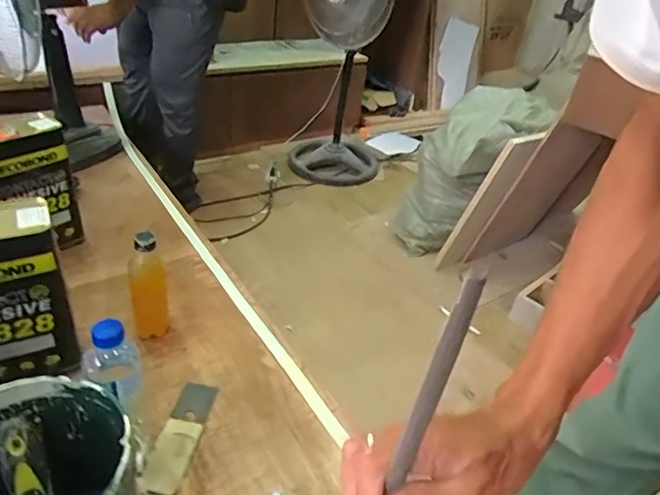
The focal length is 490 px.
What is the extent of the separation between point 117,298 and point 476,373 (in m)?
0.925

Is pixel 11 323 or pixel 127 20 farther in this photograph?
pixel 127 20

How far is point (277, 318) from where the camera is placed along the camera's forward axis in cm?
138.3

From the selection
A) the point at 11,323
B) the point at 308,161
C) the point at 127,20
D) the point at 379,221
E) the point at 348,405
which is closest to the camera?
the point at 11,323

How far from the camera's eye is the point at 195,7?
4.193ft

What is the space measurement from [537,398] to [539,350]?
0.121ft

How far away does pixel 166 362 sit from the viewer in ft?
2.420

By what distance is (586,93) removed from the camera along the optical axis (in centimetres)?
127.1

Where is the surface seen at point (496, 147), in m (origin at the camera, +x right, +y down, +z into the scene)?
(0.457, -0.275, 1.386)

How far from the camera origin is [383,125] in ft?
9.433

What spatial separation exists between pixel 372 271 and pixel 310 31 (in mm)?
1575

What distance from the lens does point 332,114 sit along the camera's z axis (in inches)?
91.85

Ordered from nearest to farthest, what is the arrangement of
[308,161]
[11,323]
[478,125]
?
[11,323] → [478,125] → [308,161]

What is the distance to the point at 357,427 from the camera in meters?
1.115

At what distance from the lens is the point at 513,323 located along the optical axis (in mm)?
1426

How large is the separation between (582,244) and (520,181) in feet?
4.050

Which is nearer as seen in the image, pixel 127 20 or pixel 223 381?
pixel 223 381

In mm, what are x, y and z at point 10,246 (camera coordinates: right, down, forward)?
(-372, -1, 544)

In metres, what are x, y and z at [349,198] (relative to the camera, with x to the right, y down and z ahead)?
(0.079, -0.208, 2.069)

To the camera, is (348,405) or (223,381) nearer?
(223,381)

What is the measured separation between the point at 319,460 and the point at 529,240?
5.101 feet

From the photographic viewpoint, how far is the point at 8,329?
595 mm

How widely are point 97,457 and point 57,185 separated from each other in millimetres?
543
